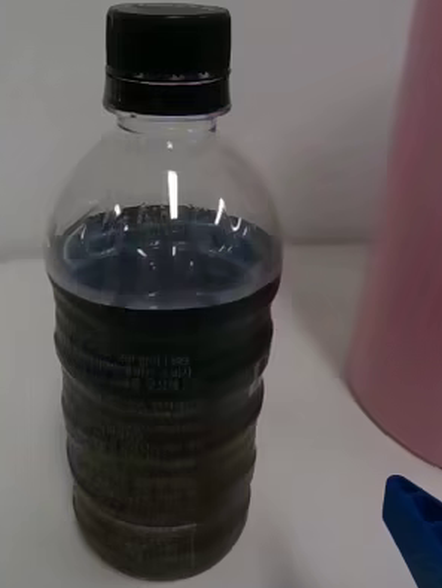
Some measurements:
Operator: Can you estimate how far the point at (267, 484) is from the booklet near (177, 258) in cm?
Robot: not in view
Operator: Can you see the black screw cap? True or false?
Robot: true
